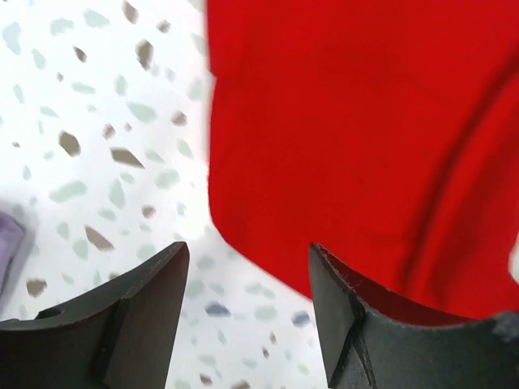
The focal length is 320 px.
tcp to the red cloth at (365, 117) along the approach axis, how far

0.120 meters

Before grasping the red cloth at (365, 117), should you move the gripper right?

yes

